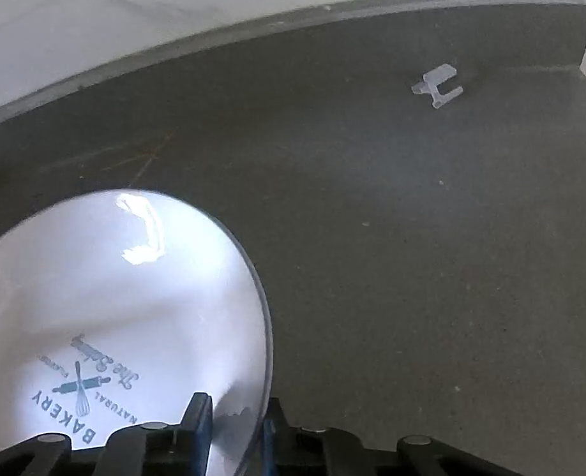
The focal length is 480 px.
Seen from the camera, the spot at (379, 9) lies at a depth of 207 millimeters.
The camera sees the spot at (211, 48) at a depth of 214 millimeters.
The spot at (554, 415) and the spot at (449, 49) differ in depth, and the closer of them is the spot at (554, 415).
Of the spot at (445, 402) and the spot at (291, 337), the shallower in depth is the spot at (445, 402).
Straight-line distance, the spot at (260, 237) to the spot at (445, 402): 102 millimeters.
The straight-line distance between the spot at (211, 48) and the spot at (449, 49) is 118 millimeters.
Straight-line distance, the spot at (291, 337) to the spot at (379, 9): 156 millimeters.
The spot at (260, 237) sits 204 millimeters from the camera.
